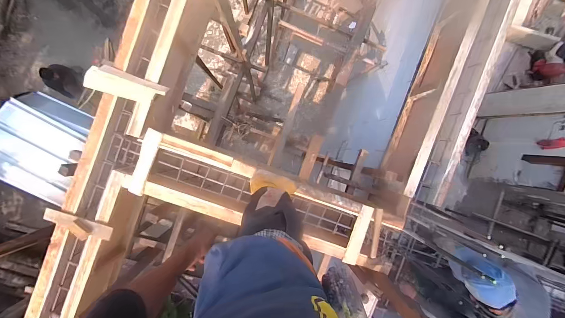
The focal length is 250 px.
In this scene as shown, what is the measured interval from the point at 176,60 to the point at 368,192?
154.2 centimetres

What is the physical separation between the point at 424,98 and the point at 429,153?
37.7 cm

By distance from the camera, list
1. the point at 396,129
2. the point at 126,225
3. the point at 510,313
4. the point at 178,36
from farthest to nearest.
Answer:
the point at 396,129 → the point at 126,225 → the point at 178,36 → the point at 510,313

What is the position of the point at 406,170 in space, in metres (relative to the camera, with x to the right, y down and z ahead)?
(0.711, 0.066, 1.443)

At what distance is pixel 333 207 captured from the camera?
1388 mm

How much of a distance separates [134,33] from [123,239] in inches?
48.42

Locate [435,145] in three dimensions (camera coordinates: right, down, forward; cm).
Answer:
(86.6, -7.6, 142.3)

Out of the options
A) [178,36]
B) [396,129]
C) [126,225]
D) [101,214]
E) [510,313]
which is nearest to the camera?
[510,313]

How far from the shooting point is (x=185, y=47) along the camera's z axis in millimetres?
1529

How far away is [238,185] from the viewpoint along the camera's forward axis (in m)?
1.705

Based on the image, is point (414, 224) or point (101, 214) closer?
point (101, 214)

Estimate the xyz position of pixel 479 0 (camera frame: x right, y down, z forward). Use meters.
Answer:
(1.077, -0.863, 1.375)

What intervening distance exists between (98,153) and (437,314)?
202.6 cm

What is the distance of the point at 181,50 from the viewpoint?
1.514 m

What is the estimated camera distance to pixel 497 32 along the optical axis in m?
1.388

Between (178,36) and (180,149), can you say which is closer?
(180,149)

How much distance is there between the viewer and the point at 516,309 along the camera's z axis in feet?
3.465

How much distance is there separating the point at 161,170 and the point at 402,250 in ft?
4.716

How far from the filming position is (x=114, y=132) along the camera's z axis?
1.319m

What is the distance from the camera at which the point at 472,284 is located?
1.090 m

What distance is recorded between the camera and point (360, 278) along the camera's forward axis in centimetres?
142.0

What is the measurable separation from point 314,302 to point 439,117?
1.342 metres
